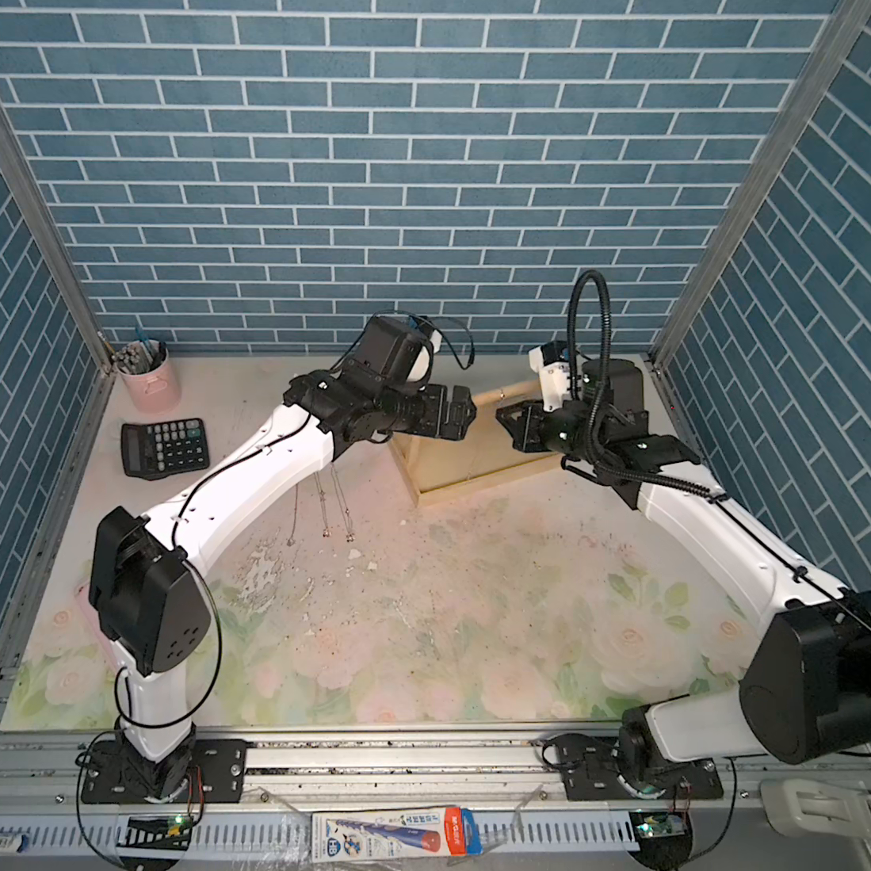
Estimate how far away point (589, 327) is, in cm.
121.8
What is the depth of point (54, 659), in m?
0.844
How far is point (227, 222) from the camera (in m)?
1.027
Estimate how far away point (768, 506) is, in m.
0.959
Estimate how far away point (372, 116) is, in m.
0.884
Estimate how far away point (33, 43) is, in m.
0.808
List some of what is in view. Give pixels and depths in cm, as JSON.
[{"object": "pens in pink cup", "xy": [135, 357], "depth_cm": 98.9}, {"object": "black desk calculator", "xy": [160, 449], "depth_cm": 105.2}, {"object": "pink pen holder cup", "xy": [158, 391], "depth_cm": 107.6}]
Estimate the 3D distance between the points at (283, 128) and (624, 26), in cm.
49.8
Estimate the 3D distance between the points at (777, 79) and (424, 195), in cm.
53.1
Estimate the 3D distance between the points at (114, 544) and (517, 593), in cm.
64.9
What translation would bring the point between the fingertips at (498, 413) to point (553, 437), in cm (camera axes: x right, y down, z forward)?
4.2, 2.9, -11.5
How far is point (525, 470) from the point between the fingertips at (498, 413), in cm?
21.3
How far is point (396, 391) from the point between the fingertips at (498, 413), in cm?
24.2
